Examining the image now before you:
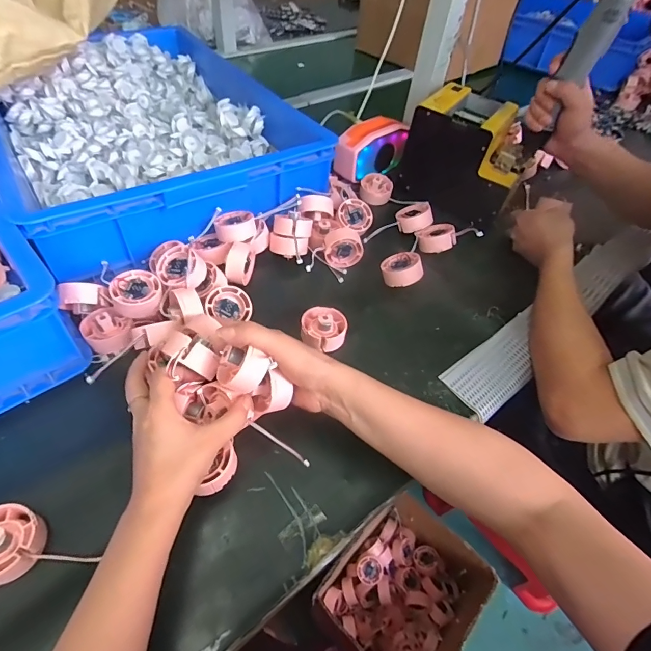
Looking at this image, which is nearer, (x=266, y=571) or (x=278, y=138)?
(x=266, y=571)

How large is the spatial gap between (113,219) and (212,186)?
0.124 meters

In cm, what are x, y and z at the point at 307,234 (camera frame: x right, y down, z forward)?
(-2.6, -13.0, 57.4)

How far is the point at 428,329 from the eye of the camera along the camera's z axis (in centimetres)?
51.7

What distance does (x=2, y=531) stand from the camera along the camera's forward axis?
1.025 feet

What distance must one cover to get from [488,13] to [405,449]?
147.0 centimetres

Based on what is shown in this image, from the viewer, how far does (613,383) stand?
1.271 feet

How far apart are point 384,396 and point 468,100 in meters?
0.562

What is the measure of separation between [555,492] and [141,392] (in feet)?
1.166

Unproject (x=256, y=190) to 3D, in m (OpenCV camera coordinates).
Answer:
(-0.094, -0.185, 0.551)

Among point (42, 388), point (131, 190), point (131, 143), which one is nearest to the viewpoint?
point (42, 388)

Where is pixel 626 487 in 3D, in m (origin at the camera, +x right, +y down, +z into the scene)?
(0.416, 0.224, 0.556)

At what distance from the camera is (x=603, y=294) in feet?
1.896

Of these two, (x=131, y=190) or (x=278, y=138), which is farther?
(x=278, y=138)

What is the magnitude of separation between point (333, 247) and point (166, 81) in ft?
1.849

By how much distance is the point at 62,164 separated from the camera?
0.606m

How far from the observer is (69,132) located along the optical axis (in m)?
0.615

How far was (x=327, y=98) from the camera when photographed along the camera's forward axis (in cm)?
92.3

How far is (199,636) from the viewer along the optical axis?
0.298 m

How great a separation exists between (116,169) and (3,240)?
0.261 m

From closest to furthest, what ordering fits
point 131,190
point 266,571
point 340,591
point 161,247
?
1. point 266,571
2. point 131,190
3. point 161,247
4. point 340,591

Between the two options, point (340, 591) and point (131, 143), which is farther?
point (340, 591)

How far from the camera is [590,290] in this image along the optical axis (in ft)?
1.891
